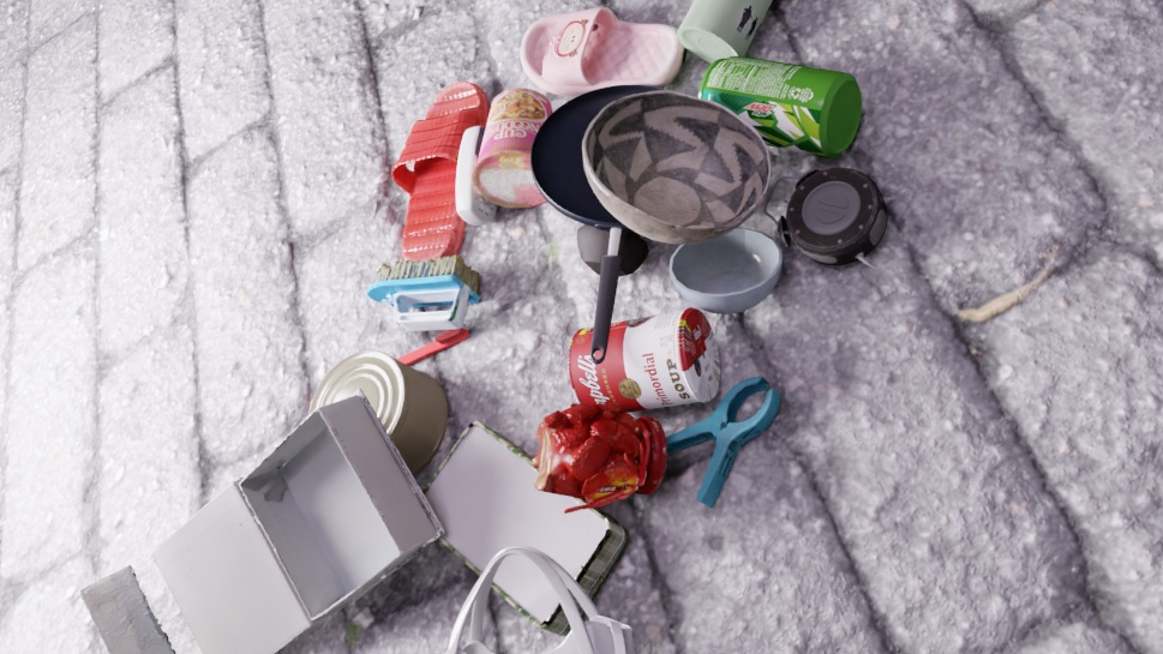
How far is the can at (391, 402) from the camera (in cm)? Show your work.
Endpoints: (329, 371), (441, 442)
Actual size ≈ 13.9 cm
Apparent size = √((441 − 329)² + (442 − 371)²) = 133 px
Focal length ≈ 1100 px
Distance = focal length × actual size ÷ apparent size = 1100 × 13.9 ÷ 133 = 115.0 cm
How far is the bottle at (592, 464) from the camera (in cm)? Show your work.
Endpoints: (534, 459), (666, 459)
Actual size ≈ 11.8 cm
Apparent size = 666 − 534 = 132 px
Distance = focal length × actual size ÷ apparent size = 1100 × 11.8 ÷ 132 = 98.3 cm
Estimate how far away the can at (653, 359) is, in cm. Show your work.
Endpoints: (569, 373), (717, 352)
Actual size ≈ 13.9 cm
Apparent size = √((717 − 569)² + (373 − 352)²) = 149 px
Distance = focal length × actual size ÷ apparent size = 1100 × 13.9 ÷ 149 = 102.6 cm
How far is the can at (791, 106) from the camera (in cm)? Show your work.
Endpoints: (699, 88), (861, 120)
Actual size ≈ 16.3 cm
Apparent size = √((861 − 699)² + (120 − 88)²) = 165 px
Distance = focal length × actual size ÷ apparent size = 1100 × 16.3 ÷ 165 = 108.7 cm
